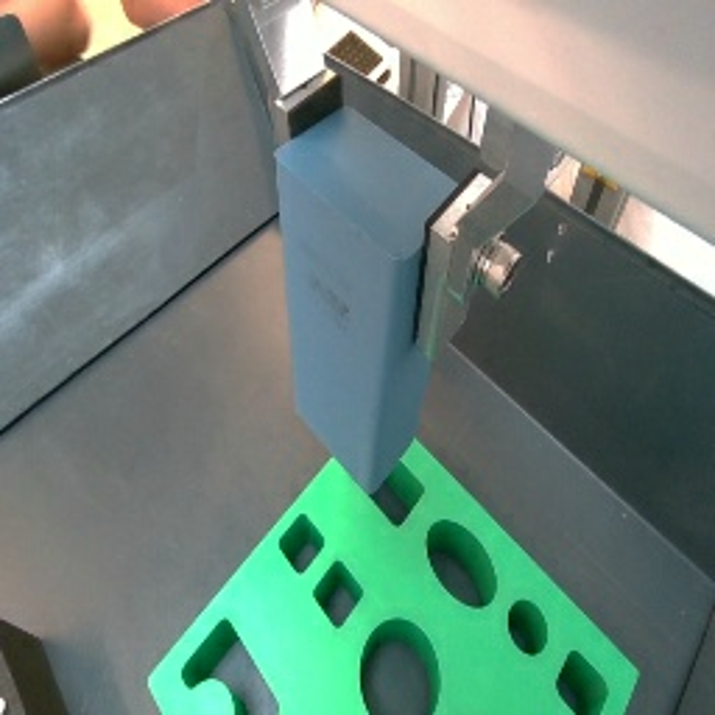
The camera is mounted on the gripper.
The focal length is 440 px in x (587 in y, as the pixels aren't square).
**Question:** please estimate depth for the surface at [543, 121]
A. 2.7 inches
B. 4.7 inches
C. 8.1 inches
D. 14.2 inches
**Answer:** A

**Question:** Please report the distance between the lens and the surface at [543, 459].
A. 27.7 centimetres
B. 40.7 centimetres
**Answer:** B

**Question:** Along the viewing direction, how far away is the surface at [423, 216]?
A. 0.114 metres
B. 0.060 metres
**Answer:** A

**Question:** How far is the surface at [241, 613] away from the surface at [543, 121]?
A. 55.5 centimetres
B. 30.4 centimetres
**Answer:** B

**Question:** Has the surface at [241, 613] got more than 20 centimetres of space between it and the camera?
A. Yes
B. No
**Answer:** A

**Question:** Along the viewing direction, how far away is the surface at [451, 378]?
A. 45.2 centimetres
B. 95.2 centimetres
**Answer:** A

